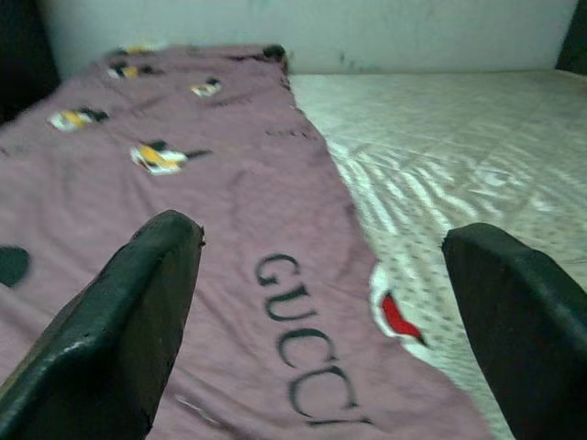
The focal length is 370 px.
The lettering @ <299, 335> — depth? 11.8 in
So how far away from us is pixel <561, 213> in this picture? 20.7 in
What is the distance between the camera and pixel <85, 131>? 29.0 in
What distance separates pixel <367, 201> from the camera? 21.6 in
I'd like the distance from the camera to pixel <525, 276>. 2.8 in
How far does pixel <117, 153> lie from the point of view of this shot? 25.0 in
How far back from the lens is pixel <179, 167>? 23.5 in
